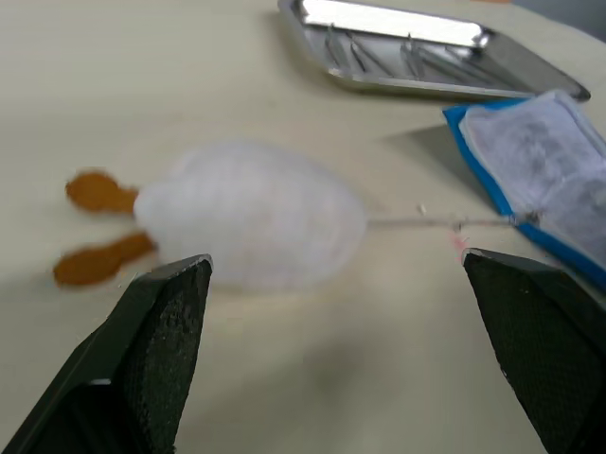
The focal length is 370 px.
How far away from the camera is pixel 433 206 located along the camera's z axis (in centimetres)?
21.7

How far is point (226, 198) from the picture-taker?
0.430ft

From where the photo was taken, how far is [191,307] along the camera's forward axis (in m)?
0.09

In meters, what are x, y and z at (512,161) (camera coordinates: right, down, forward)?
(0.141, -0.043, 0.250)

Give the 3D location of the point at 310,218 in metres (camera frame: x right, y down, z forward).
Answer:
(0.002, -0.003, 0.145)

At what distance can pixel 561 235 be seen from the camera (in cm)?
22.1

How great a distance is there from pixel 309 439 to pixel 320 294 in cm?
5.5

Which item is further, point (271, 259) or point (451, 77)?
point (451, 77)

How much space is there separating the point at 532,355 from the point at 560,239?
0.590 feet

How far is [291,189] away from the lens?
145 millimetres

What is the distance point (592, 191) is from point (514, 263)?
0.24m

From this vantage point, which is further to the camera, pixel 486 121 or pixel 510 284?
pixel 486 121

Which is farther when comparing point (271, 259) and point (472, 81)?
point (472, 81)

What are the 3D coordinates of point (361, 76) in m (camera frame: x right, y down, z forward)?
(0.046, -0.119, 0.297)

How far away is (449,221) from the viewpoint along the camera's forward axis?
21.1cm

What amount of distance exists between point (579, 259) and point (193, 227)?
201 mm

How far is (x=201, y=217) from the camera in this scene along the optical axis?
127mm

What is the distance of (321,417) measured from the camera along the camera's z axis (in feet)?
0.39

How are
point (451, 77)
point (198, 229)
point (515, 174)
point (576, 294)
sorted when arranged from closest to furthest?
point (576, 294), point (198, 229), point (515, 174), point (451, 77)

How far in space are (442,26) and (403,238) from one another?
0.38 meters

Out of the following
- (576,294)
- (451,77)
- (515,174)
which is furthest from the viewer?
(451,77)

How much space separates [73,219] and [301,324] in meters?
0.10

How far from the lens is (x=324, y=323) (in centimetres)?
14.4
